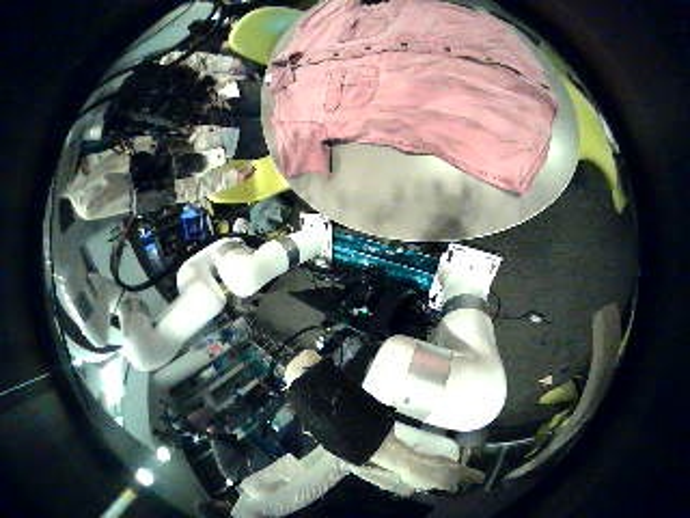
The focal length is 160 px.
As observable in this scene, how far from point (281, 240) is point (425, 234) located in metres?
0.35

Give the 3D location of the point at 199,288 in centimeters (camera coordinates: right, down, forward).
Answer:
(-30.2, 7.2, 27.8)

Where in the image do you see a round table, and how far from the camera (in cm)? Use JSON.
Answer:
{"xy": [410, 199], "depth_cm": 28.9}

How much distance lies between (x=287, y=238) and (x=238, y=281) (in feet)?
0.57

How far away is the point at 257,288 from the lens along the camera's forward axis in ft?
1.17

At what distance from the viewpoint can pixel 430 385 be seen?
116 millimetres

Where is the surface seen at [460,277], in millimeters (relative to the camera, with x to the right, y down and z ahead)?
(247, 46, 281)

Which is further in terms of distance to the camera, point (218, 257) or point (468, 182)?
point (218, 257)

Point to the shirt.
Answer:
(421, 87)

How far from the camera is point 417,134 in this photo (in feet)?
0.69

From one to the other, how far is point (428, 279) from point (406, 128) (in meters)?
0.34

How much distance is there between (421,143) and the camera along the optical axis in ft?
0.72

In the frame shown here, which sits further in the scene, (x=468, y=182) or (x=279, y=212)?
(x=279, y=212)

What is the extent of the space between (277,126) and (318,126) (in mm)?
158

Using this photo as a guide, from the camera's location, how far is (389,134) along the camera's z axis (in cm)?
24.8

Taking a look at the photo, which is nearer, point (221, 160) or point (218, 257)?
point (221, 160)

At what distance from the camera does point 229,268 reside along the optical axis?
319 millimetres

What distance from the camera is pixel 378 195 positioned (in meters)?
0.33

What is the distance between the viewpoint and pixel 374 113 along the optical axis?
25.4 cm
